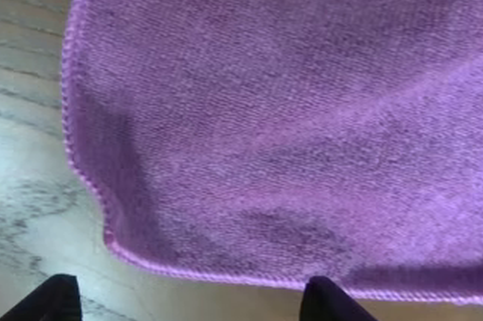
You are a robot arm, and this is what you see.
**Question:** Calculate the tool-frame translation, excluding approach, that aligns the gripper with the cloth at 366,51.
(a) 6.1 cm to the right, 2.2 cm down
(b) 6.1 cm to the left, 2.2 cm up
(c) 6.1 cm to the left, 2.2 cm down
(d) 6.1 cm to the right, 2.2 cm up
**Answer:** d

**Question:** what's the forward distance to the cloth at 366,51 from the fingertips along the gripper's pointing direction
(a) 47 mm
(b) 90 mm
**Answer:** b

